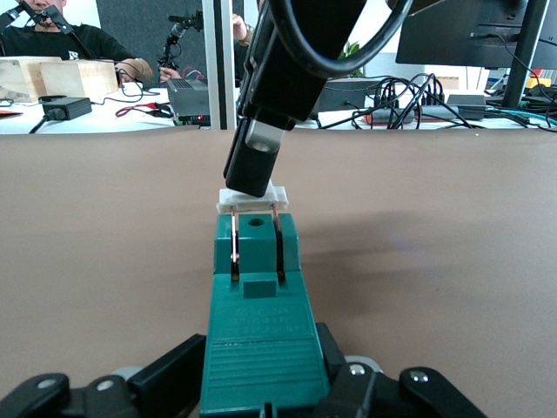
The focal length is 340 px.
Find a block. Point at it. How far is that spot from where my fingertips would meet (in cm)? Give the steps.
Where the fingertips would meet: pixel (260, 340), depth ≈ 16.4 cm
Block: pixel (80, 77), depth ≈ 82.3 cm
Forward = object depth - fingertip depth = 82.3 - 16.4 = 65.9 cm
Right of the fingertips ≈ -48.4 cm
Down from the fingertips ≈ -39.4 cm
Total distance = √(forward² + right² + down²) = √(65.9² + (-48.4)² + (-39.4)²) = 90.8 cm
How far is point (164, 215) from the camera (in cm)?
27.8
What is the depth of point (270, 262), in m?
0.154
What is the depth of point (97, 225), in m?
0.261
